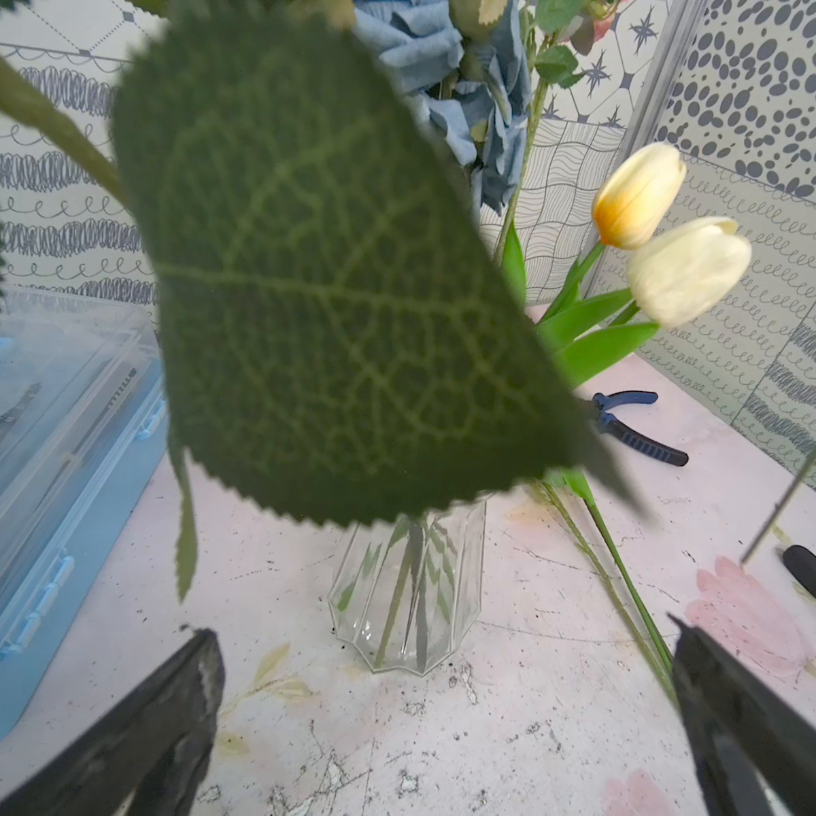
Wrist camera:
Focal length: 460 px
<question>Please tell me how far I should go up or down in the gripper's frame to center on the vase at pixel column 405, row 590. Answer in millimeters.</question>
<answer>For the arm to point straight at the vase at pixel column 405, row 590, its up/down shift in the gripper's own frame is 134 millimeters down.</answer>
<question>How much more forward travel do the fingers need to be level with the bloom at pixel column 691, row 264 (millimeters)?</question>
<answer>To be level with the bloom at pixel column 691, row 264, the gripper must still advance 116 millimeters.</answer>
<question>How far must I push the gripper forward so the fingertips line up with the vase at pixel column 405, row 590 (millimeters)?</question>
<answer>For the fingertips to be even with the vase at pixel column 405, row 590, the arm must advance 135 millimeters.</answer>
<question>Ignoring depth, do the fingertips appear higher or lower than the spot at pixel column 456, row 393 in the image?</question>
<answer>In the image, the fingertips appear lower than the spot at pixel column 456, row 393.</answer>
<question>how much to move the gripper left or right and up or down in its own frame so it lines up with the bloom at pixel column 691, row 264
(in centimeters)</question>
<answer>In the end effector's frame, pointing the fingers straight at the bloom at pixel column 691, row 264 calls for a shift of 9.3 centimeters right and 5.1 centimeters up.</answer>
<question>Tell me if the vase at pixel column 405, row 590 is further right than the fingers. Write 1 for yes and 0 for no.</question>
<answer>0</answer>
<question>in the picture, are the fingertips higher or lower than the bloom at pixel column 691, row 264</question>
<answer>In the picture, the fingertips appear lower than the bloom at pixel column 691, row 264.</answer>
